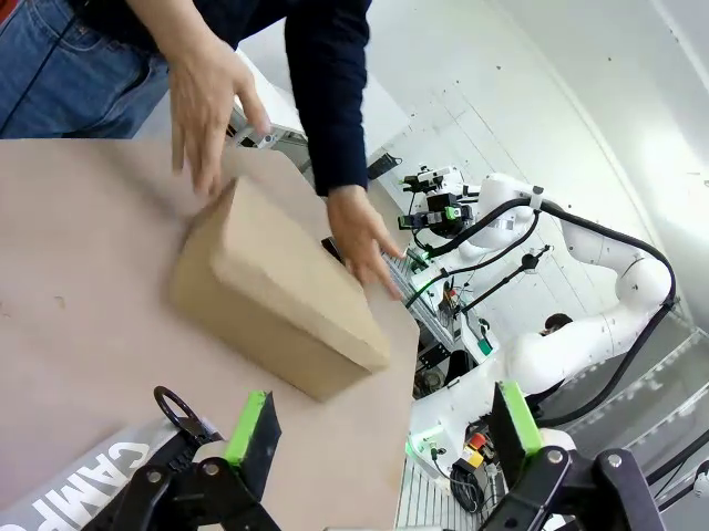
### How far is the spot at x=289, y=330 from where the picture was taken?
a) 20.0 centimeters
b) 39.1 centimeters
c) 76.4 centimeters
b)

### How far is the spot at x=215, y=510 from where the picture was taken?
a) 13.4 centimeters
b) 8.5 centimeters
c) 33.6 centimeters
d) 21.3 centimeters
b)

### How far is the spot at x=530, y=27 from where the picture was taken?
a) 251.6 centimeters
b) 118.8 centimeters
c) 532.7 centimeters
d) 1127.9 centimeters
a)

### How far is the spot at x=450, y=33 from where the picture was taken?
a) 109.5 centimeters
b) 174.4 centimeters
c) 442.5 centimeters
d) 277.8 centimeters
d)

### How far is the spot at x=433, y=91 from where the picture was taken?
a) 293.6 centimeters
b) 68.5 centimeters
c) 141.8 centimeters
a)

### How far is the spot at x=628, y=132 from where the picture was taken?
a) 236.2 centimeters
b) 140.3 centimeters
a)

